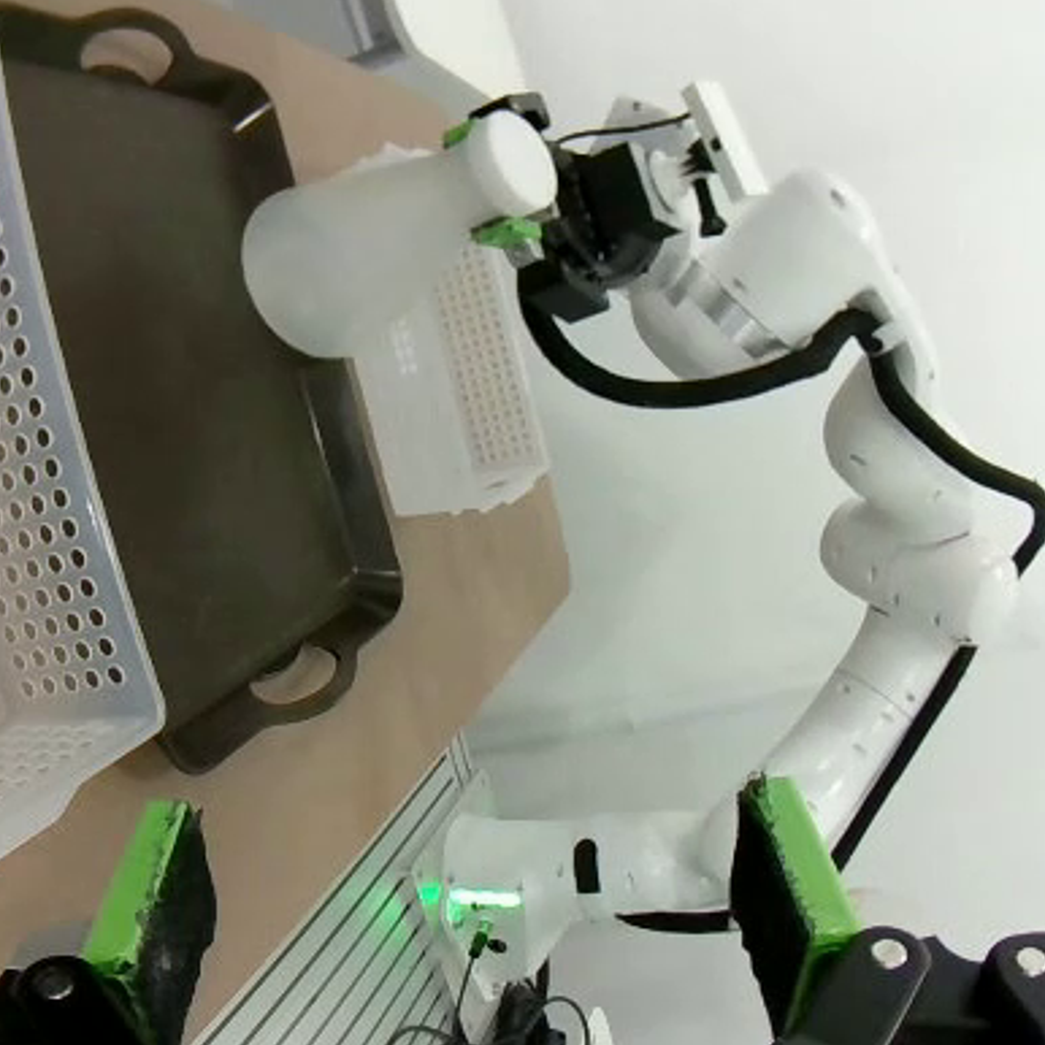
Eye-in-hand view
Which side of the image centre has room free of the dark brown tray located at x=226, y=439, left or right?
right
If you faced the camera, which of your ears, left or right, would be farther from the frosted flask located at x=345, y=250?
left
